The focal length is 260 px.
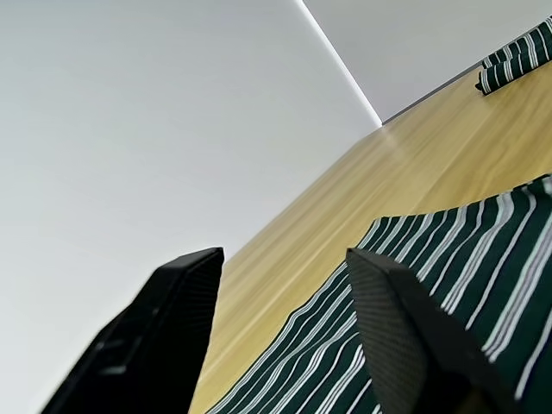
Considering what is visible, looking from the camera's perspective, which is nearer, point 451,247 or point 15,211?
point 451,247

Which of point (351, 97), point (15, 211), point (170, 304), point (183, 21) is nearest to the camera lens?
point (170, 304)

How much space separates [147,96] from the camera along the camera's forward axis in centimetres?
63.1

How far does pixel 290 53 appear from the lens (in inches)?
31.86

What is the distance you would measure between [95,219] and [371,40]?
2.991 feet

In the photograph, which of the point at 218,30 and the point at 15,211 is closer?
the point at 15,211

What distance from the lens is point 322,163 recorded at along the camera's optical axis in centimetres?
81.7

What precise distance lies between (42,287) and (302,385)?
1.865 feet

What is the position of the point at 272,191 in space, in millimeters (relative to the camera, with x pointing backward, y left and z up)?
(-738, 23, 95)

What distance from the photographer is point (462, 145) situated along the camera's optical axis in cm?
35.8

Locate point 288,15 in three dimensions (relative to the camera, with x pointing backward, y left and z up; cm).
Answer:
(-82.6, -2.6, 65.9)

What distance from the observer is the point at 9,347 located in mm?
476

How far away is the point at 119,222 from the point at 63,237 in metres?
0.103

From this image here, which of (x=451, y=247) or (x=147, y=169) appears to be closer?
(x=451, y=247)

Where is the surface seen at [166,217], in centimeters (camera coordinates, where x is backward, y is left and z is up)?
(-61.7, 27.0, 1.6)

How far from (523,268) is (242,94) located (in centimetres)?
73.5

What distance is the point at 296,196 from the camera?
78.1 centimetres

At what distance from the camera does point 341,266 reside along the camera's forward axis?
31.0 cm

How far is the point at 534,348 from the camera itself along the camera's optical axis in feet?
0.413

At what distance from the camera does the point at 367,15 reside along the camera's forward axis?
77.0 centimetres

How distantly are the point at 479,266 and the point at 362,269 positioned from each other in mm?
149

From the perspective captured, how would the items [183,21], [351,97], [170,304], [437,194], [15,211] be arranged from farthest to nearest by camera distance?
[351,97]
[183,21]
[15,211]
[437,194]
[170,304]

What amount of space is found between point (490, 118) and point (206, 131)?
584 millimetres
